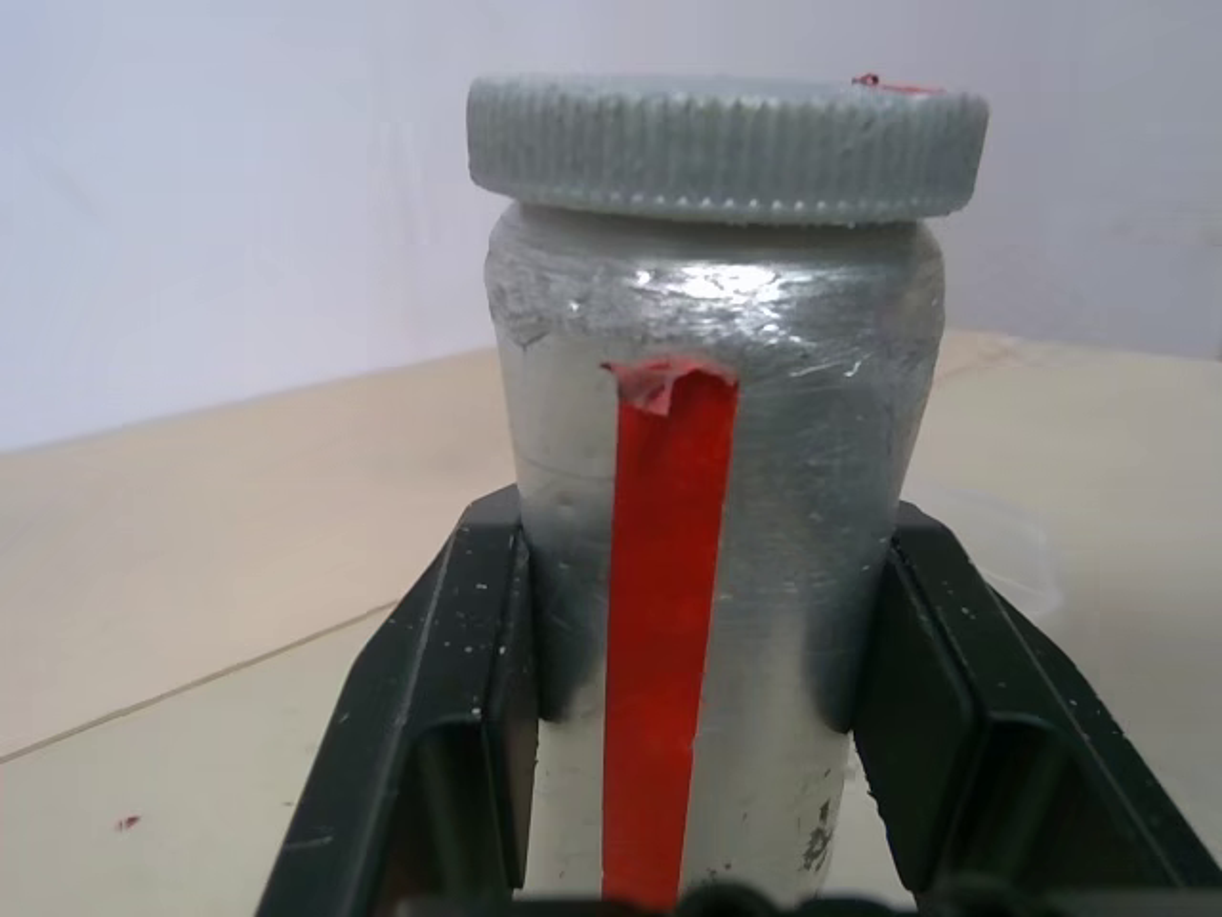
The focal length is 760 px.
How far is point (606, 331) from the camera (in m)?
0.06
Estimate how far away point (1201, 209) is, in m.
0.80
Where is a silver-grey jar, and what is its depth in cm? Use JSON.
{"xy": [821, 316], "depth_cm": 5.9}
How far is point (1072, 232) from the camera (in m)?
0.85
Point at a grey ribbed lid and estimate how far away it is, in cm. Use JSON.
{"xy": [715, 151], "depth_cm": 5.5}
